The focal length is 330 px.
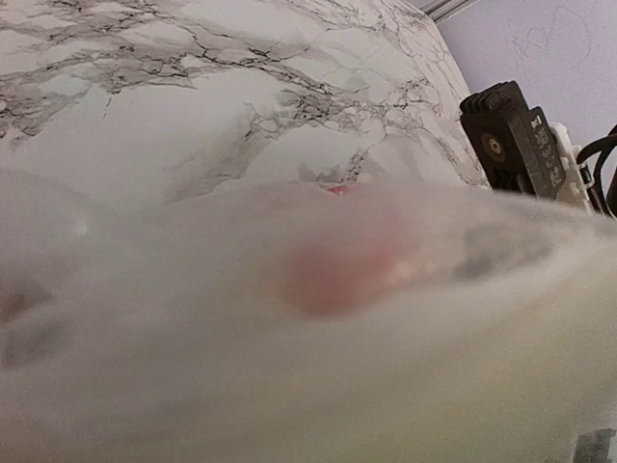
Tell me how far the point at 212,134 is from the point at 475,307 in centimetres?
15.9

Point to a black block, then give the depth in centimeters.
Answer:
[511, 145], 10.7 centimeters

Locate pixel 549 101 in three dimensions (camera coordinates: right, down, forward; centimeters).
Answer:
(38.6, -22.4, 40.7)

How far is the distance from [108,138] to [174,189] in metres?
0.04

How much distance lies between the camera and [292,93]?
20.2 cm

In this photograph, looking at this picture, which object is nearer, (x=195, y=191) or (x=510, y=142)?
(x=510, y=142)

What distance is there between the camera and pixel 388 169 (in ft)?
0.81

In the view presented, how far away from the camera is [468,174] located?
0.36 m

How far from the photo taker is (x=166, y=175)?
139 mm

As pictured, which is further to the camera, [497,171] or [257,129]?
[257,129]

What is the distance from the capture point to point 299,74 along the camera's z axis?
0.691ft

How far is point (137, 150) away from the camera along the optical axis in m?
0.13

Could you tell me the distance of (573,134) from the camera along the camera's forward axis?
1.293 ft

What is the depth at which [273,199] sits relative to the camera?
17.0 centimetres

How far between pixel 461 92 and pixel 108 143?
1.589 ft

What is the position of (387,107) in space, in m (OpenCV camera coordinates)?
(0.066, -0.118, 0.274)

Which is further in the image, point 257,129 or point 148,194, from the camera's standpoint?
point 257,129

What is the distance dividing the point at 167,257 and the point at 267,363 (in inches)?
2.42
